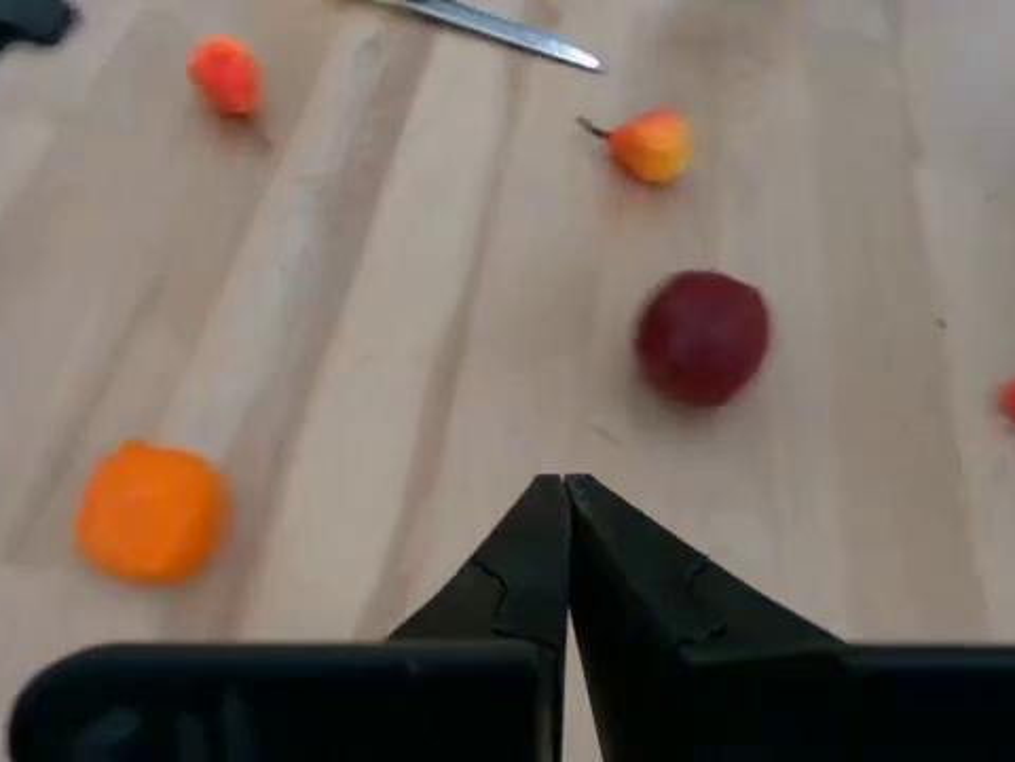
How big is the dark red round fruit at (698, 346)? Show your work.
Physical size ≈ 4.4 cm
Edges: (681, 401), (722, 277)
Apparent size = √((722 − 681)² + (401 − 277)²) = 131 px
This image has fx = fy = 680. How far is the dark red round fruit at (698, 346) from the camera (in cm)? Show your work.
Depth = focal length × physical size / apparent size = 680 × 4.4 / 131 = 22.8 cm
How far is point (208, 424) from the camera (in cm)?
23.0
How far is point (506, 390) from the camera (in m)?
0.246
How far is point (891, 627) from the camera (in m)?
0.218
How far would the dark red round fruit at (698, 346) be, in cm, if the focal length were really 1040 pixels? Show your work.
Depth = focal length × physical size / apparent size = 1040 × 4.4 / 131 = 34.9 cm
